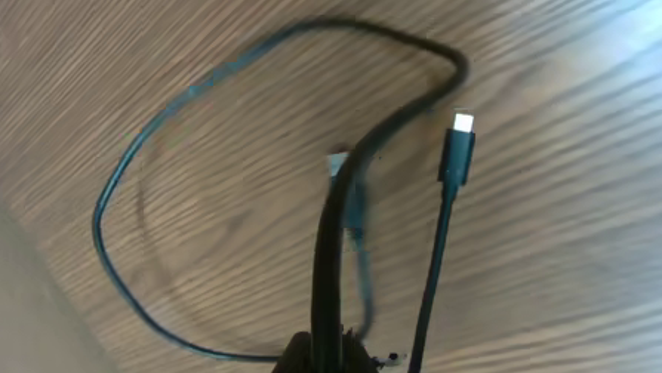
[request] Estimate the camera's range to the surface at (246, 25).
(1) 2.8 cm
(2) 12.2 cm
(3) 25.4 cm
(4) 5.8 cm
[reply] 3
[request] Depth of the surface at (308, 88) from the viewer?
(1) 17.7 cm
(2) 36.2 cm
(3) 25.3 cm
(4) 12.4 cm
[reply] 3
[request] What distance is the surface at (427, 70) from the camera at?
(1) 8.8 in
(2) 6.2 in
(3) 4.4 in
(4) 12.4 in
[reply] 1
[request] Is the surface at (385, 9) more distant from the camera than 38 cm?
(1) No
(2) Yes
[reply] 1
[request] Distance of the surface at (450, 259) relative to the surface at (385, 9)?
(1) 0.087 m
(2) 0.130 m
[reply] 2
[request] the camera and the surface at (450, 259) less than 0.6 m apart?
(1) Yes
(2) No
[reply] 1
